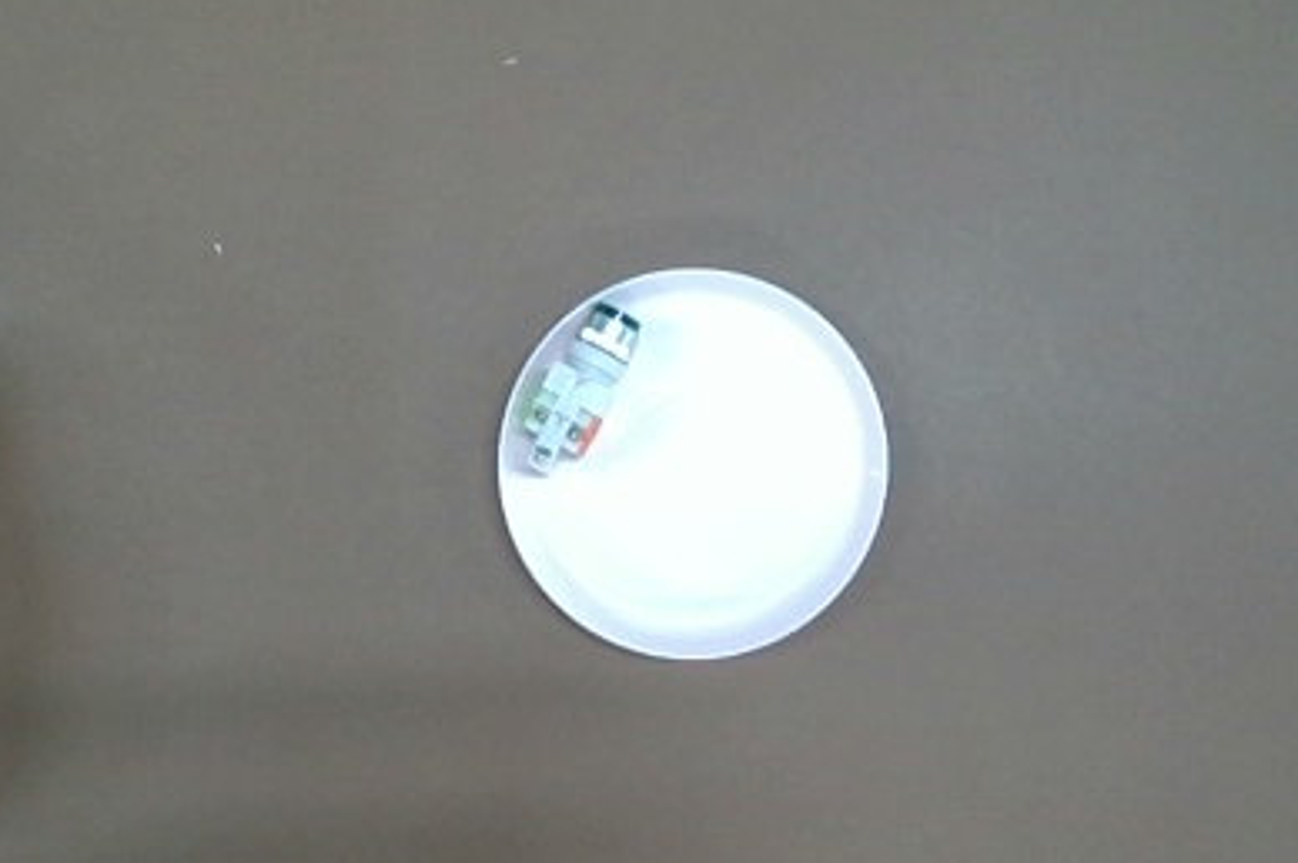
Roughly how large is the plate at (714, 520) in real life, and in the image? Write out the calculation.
Real size ~ 18.5 cm
Opposite edges: (692, 269), (692, 657)
Size in the image = 657 - 269 = 388 px
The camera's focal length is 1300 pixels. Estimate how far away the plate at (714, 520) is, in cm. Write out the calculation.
Distance = focal length * real size / size in the image = 1300 * 18.5 / 388 = 62.0 cm
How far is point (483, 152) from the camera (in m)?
0.621
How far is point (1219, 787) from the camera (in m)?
0.637
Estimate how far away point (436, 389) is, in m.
0.630
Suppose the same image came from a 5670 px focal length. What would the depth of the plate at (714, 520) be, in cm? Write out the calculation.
Distance = focal length * real size / size in the image = 5670 * 18.5 / 388 = 270.3 cm
